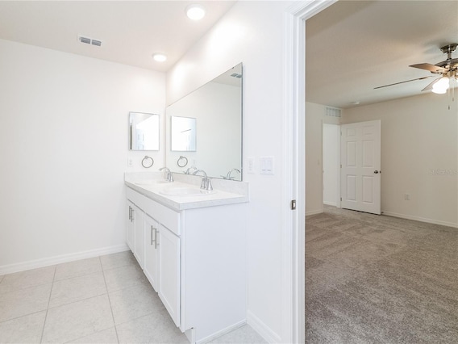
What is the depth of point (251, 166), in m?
1.638
